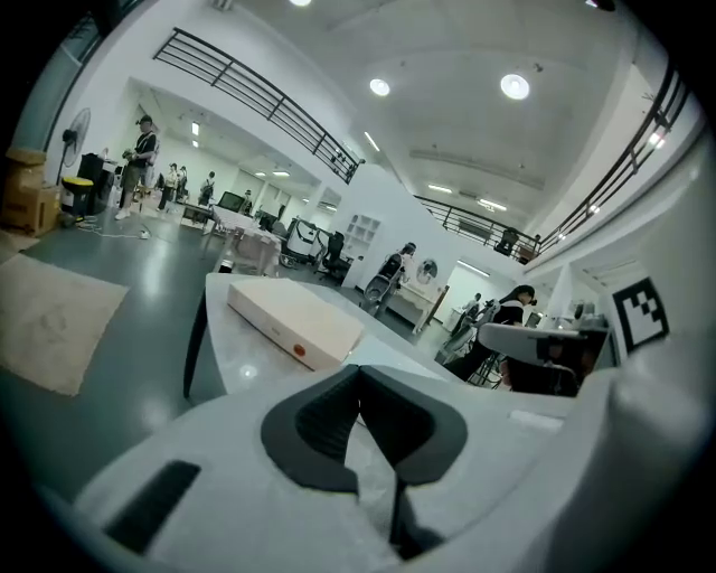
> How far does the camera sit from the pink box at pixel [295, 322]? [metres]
0.350 m
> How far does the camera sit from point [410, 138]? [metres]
5.351 m
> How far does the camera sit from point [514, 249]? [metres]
3.954 m
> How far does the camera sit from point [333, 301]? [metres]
0.763 m
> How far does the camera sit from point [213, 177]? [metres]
3.541 m
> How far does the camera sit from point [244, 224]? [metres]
1.445 m
